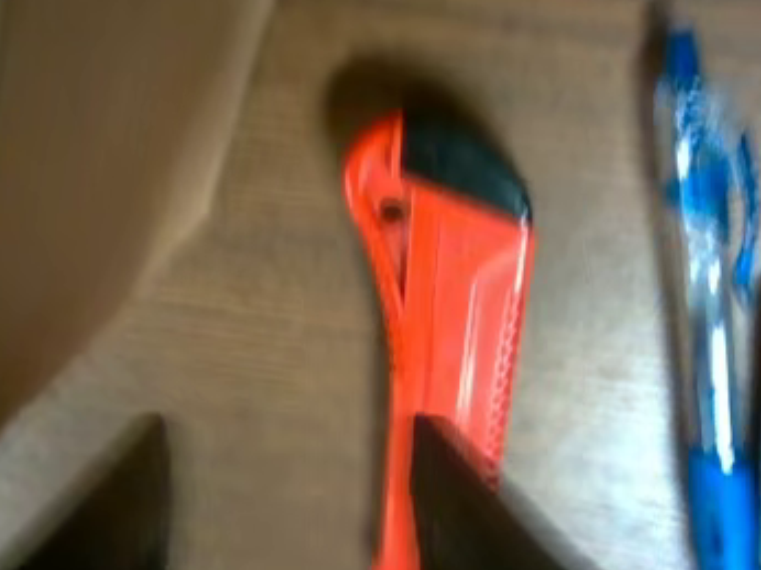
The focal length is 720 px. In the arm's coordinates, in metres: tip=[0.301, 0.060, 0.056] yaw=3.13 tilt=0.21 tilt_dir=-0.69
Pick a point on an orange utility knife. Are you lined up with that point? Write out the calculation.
Orange utility knife: pixel (436, 194)
Spot straight below the gripper: (347, 249)
Gap right in the picture: about 0.019 m
Gap up in the picture: about 0.018 m
Picture right, in the arm's axes = (cos(yaw), sin(yaw)) = (cos(3.13), sin(3.13)) = (-1.000, 0.012)
Picture up, in the arm's axes = (-sin(yaw), cos(yaw)) = (-0.012, -1.000)
Move = gap right * picture right + gap up * picture up = 0.019 * (-1.000, 0.012) + 0.018 * (-0.012, -1.000) = (-0.019, -0.018) m
New position = tip + move = (0.301, 0.060) + (-0.019, -0.018) = (0.282, 0.042) m
Length of the move = sqrt((-0.019)^2 + (-0.018)^2) = 0.026 m
Lined up (within 0.02 m)? 0.026 >= 0.02, so no
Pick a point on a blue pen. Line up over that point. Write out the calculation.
Blue pen: pixel (709, 166)
Spot straight below the gripper: (347, 249)
Gap right in the picture: about 0.070 m
Gap up in the picture: about 0.025 m
Picture right, in the arm's axes = (cos(yaw), sin(yaw)) = (cos(3.13), sin(3.13)) = (-1.000, 0.012)
Picture up, in the arm's axes = (-sin(yaw), cos(yaw)) = (-0.012, -1.000)
Move = gap right * picture right + gap up * picture up = 0.070 * (-1.000, 0.012) + 0.025 * (-0.012, -1.000) = (-0.070, -0.024) m
New position = tip + move = (0.301, 0.060) + (-0.070, -0.024) = (0.231, 0.036) m
Length of the move = sqrt((-0.070)^2 + (-0.024)^2) = 0.074 m
Already lined up (within 0.02 m)? 0.074 >= 0.02, so no
